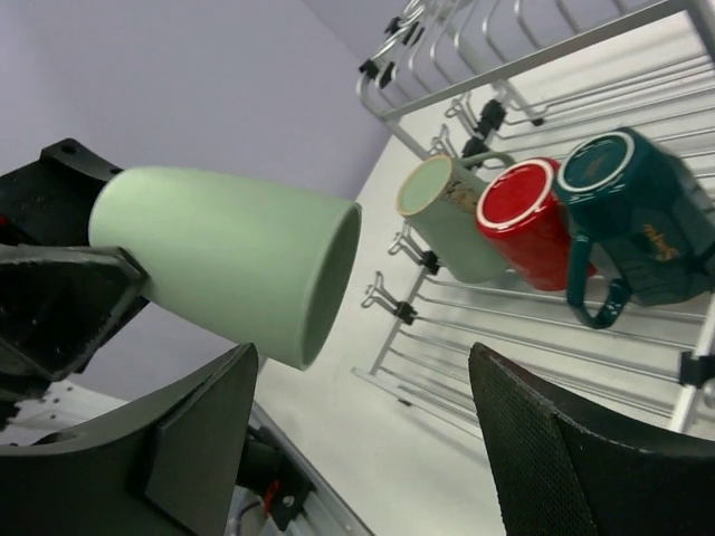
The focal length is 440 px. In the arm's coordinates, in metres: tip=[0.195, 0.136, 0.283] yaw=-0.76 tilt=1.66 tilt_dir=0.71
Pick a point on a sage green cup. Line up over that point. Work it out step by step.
Sage green cup: pixel (447, 223)
Where the gripper would land: (690, 518)
Error right in the image ~ -0.046 m
Error up in the image ~ 0.242 m
Image right, in the arm's axes = (cos(yaw), sin(yaw)) = (cos(-0.76), sin(-0.76)) = (0.725, -0.689)
Image up, in the arm's axes = (-sin(yaw), cos(yaw)) = (0.689, 0.725)
Move = error right * image right + error up * image up = -0.046 * (0.725, -0.689) + 0.242 * (0.689, 0.725) = (0.133, 0.207) m
Target = tip + move = (0.195, 0.136) + (0.133, 0.207) = (0.328, 0.343) m
Distance to move = sqrt(0.133**2 + 0.207**2) = 0.246 m
Lined up before the move (within 0.02 m)? 0.246 >= 0.02, so no
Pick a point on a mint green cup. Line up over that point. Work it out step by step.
Mint green cup: pixel (223, 256)
Where the gripper would land: (690, 518)
Error right in the image ~ -0.028 m
Error up in the image ~ 0.026 m
Image right, in the arm's axes = (cos(yaw), sin(yaw)) = (cos(-0.76), sin(-0.76)) = (0.725, -0.689)
Image up, in the arm's axes = (-sin(yaw), cos(yaw)) = (0.689, 0.725)
Move = error right * image right + error up * image up = -0.028 * (0.725, -0.689) + 0.026 * (0.689, 0.725) = (-0.002, 0.038) m
Target = tip + move = (0.195, 0.136) + (-0.002, 0.038) = (0.193, 0.174) m
Distance to move = sqrt((-0.002)**2 + 0.038**2) = 0.038 m
Lined up before the move (within 0.02 m)? 0.038 >= 0.02, so no
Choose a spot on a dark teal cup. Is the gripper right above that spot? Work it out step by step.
Dark teal cup: pixel (626, 212)
Where the gripper would land: (690, 518)
Error right in the image ~ 0.079 m, after correcting for the viewing angle (in raw pixels, the point is left of the landing spot)
Error up in the image ~ 0.115 m
Image right, in the arm's axes = (cos(yaw), sin(yaw)) = (cos(-0.76), sin(-0.76)) = (0.725, -0.689)
Image up, in the arm's axes = (-sin(yaw), cos(yaw)) = (0.689, 0.725)
Move = error right * image right + error up * image up = 0.079 * (0.725, -0.689) + 0.115 * (0.689, 0.725) = (0.137, 0.029) m
Target = tip + move = (0.195, 0.136) + (0.137, 0.029) = (0.332, 0.165) m
Distance to move = sqrt(0.137**2 + 0.029**2) = 0.140 m
Lined up (within 0.02 m)? 0.140 >= 0.02, so no
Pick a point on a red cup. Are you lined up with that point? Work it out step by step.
Red cup: pixel (531, 223)
Where the gripper would land: (690, 518)
Error right in the image ~ 0.023 m, after correcting for the viewing angle (in raw pixels, the point is left of the landing spot)
Error up in the image ~ 0.172 m
Image right, in the arm's axes = (cos(yaw), sin(yaw)) = (cos(-0.76), sin(-0.76)) = (0.725, -0.689)
Image up, in the arm's axes = (-sin(yaw), cos(yaw)) = (0.689, 0.725)
Move = error right * image right + error up * image up = 0.023 * (0.725, -0.689) + 0.172 * (0.689, 0.725) = (0.135, 0.109) m
Target = tip + move = (0.195, 0.136) + (0.135, 0.109) = (0.330, 0.245) m
Distance to move = sqrt(0.135**2 + 0.109**2) = 0.174 m
Lined up (within 0.02 m)? 0.174 >= 0.02, so no
